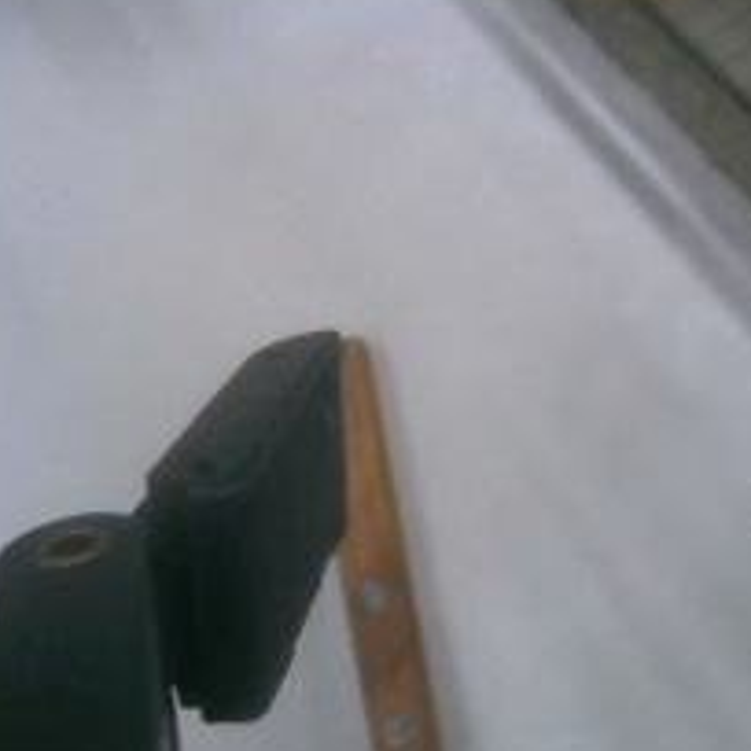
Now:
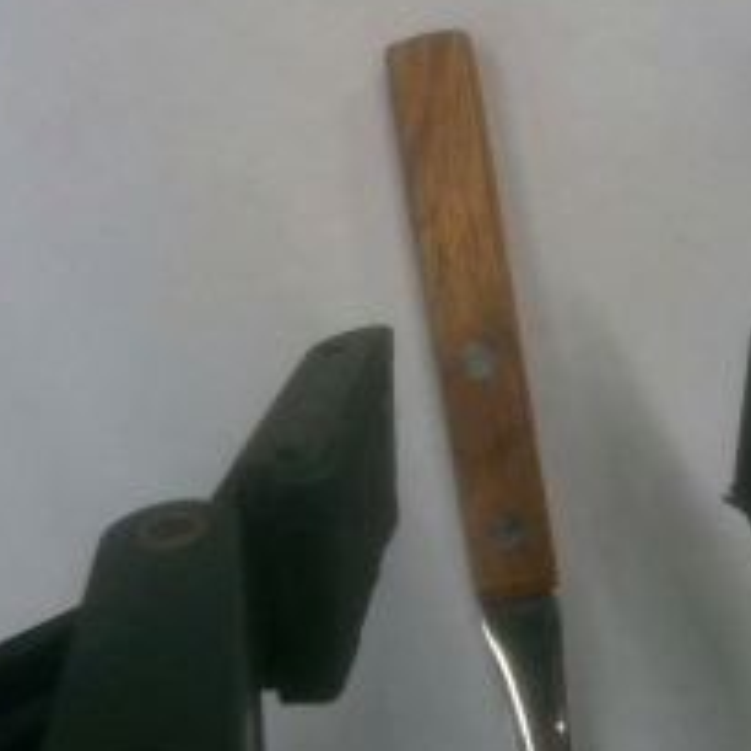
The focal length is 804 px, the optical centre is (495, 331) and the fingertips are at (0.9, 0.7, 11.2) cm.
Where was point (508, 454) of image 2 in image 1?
[399, 670]
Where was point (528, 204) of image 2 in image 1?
[415, 463]
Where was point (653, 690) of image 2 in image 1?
out of view
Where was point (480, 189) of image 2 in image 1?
[372, 459]
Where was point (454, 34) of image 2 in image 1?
[352, 339]
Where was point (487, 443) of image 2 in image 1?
[383, 663]
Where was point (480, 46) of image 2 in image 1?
[373, 342]
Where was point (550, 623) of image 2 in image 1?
out of view
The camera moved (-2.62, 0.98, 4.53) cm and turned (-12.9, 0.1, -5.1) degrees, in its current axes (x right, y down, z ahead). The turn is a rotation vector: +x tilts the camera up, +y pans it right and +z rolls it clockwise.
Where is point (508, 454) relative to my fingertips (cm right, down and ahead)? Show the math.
Match in image 1: (399, 670)
Lens distortion: small
With the camera's turn undone = (399, 670) rotated by (12.9, -0.1, 5.1) degrees = (384, 463)
Shift in x = 384 − 508 = -124 px
Pixels from centre = 384 − 495 = -111 px
Depth = (focal length × move right − pixels from centre × move ahead) / shift = (804 × (-2.62) − (-111) × 4.53) / (-124) = (-2106.48 − (-502.83)) / (-124) = -1603.65 / (-124) = 12.9 cm
Right of the camera = (x − centre x) × depth / focal length = (508 − 495) × 12.9 / 804 = 0.2 cm
Down from the camera = (y − centre y) × depth / focal length = (454 − 331) × 12.9 / 804 = 2.0 cm
Offset = (right, down, depth) − fingertips = (0.2, 2.0, 12.9) − (0.9, 0.7, 11.2) = (-0.7, 1.3, 1.7) cm
If I closed now, would that point be between the fingertips? no
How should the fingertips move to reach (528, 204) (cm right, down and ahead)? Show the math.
Match in image 1: (415, 463)
Lens distortion: small
With the camera's turn undone = (415, 463) rotated by (12.9, -0.1, 5.1) degrees = (411, 273)
Shift in x = 411 − 528 = -117 px
Pixels from centre = 411 − 495 = -84 px
Depth = (focal length × move right − pixels from centre × move ahead) / shift = (804 × (-2.62) − (-84) × 4.53) / (-117) = (-2106.48 − (-380.52)) / (-117) = -1725.96 / (-117) = 14.8 cm
Right of the camera = (x − centre x) × depth / focal length = (528 − 495) × 14.8 / 804 = 0.6 cm
Down from the camera = (y − centre y) × depth / focal length = (204 − 331) × 14.8 / 804 = -2.3 cm
Offset = (right, down, depth) − fingertips = (0.6, -2.3, 14.8) − (0.9, 0.7, 11.2) = (-0.3, -3.0, 3.6) cm
If I closed now, would that point be between the fingertips? no
